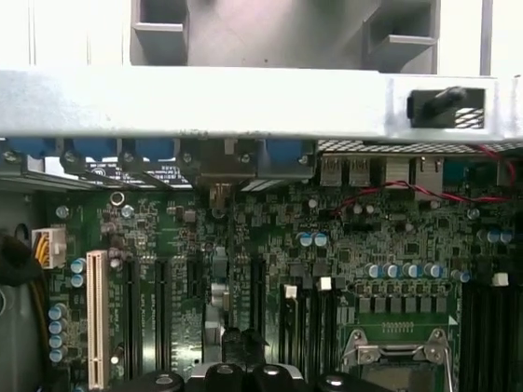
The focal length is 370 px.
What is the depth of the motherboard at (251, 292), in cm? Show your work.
Physical size ≈ 27.5 cm
Endpoints: (49, 286), (463, 300)
Size in pixels = √((463 - 49)² + (300 - 286)²) = 414 px
Distance = focal length · physical size / size in pixels = 370 · 27.5 / 414 = 24.6 cm
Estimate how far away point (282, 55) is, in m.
0.251
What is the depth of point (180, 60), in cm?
24.5
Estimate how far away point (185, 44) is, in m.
0.228
